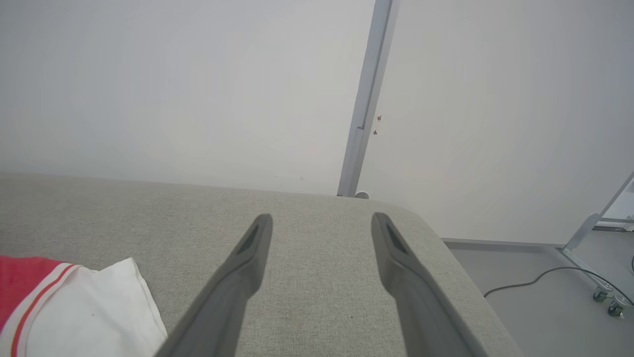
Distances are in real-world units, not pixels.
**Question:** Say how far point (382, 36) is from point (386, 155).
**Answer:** Estimated: 30.8 centimeters.

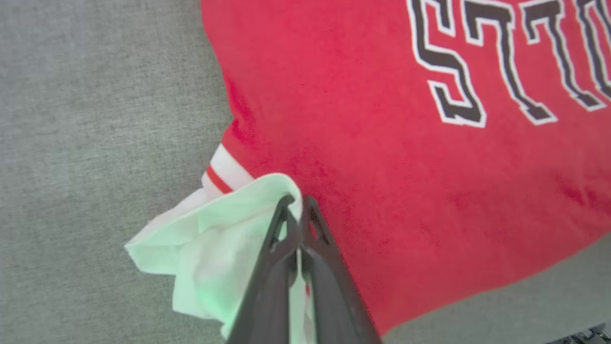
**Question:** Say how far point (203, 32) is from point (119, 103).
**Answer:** Estimated: 4.9 centimeters.

